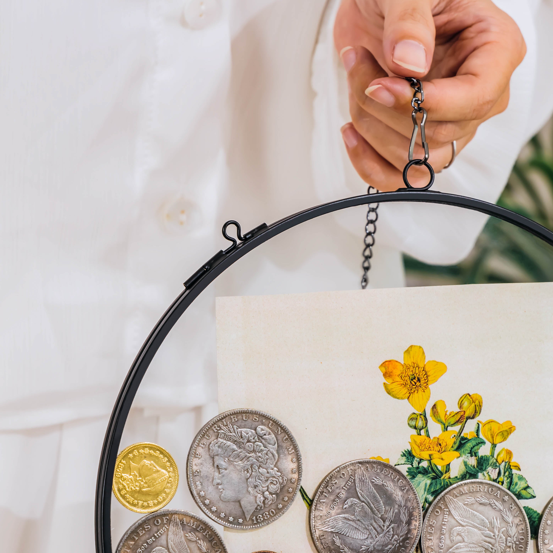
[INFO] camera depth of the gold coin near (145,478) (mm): 190
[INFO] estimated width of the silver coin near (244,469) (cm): 3.8
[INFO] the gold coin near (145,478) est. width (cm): 2.2
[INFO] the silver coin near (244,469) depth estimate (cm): 19.1
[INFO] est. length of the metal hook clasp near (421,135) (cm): 2.0
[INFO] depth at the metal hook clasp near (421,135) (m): 0.209
